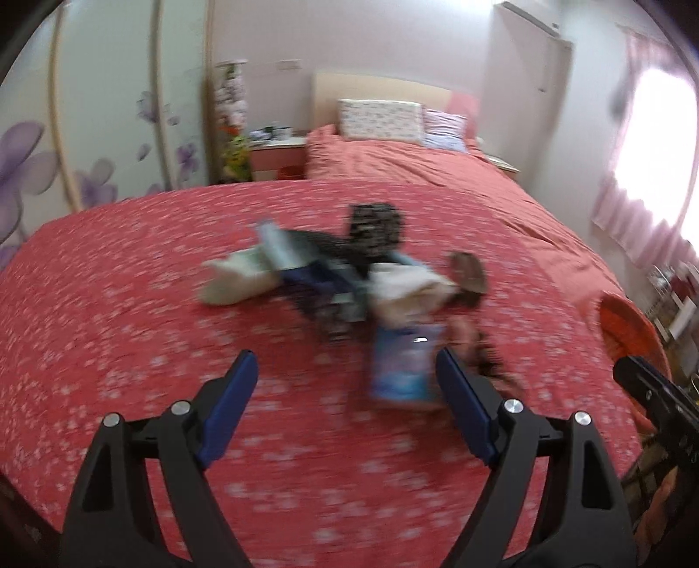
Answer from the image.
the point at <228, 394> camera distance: 0.08m
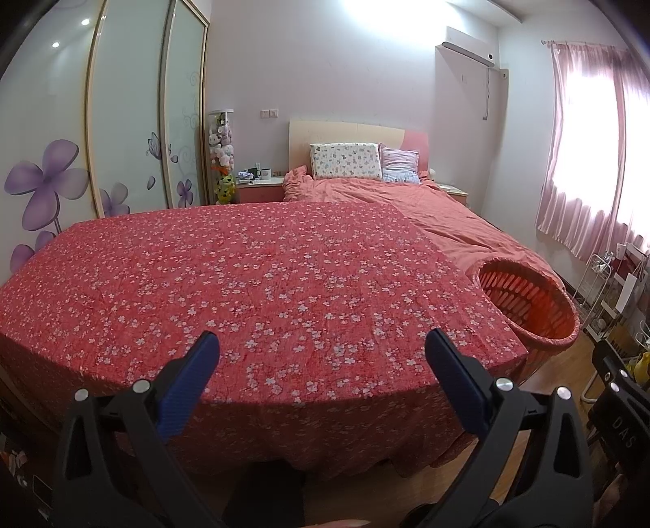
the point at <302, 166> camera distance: 2.15m
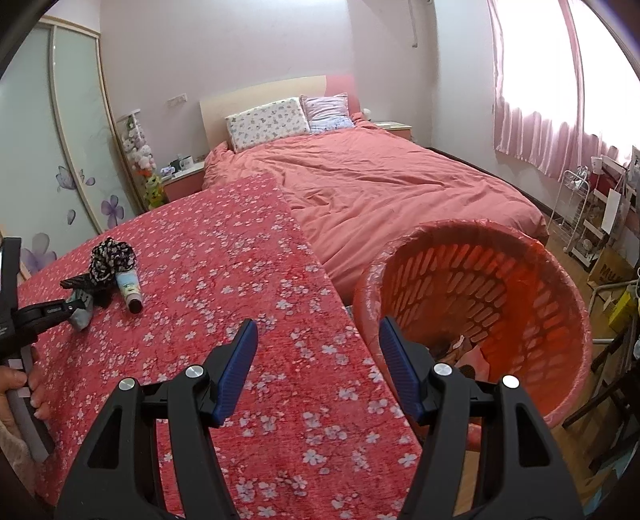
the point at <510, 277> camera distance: 0.26m
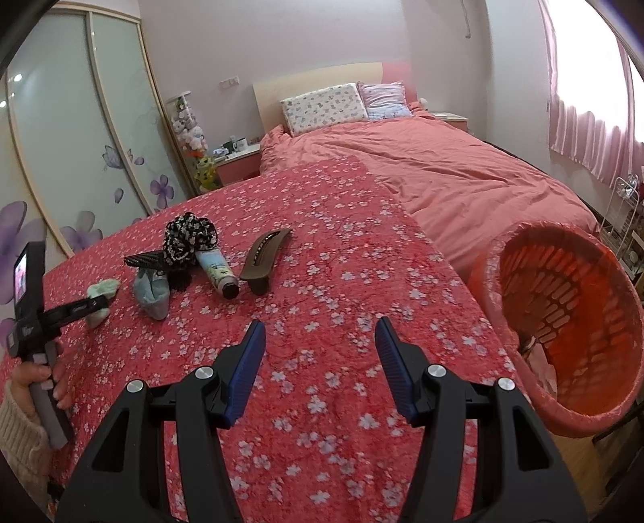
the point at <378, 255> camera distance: 0.24m
